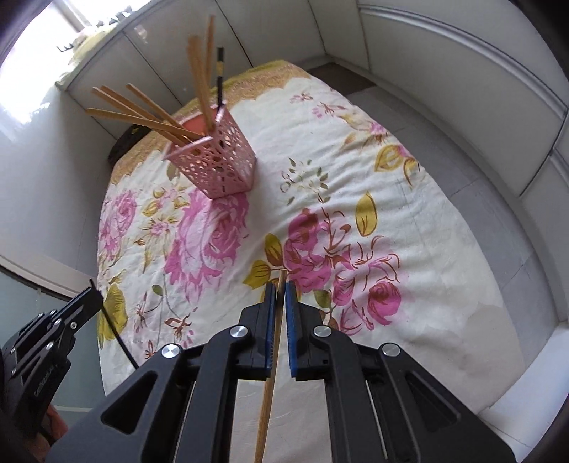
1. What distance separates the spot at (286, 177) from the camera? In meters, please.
0.271 m
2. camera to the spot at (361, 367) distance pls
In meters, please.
0.058 m
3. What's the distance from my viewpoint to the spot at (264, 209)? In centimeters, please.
26.1 cm
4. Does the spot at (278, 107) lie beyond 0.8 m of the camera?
nope
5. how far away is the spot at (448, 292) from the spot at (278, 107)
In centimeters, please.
37.6 cm
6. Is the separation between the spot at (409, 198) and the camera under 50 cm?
yep
